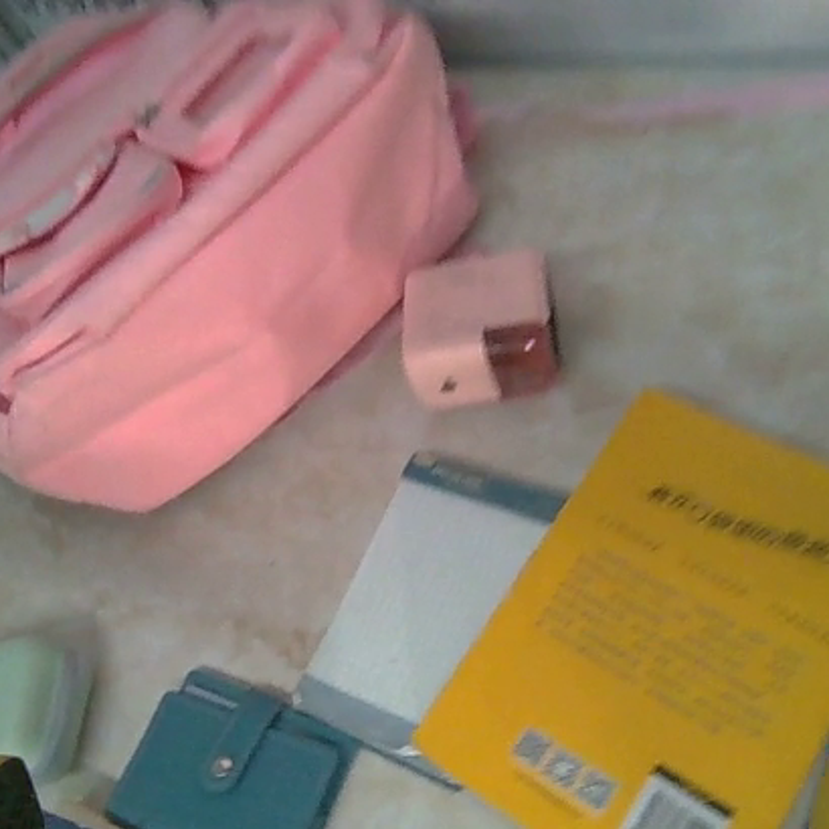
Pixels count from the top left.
Query: Suppose the picture is rotated 270 degrees clockwise. Is the yellow book then in the bottom or top half?
Result: top
Query: Would the yellow book get closer to the centre if the camera's view shifted left?
Result: no
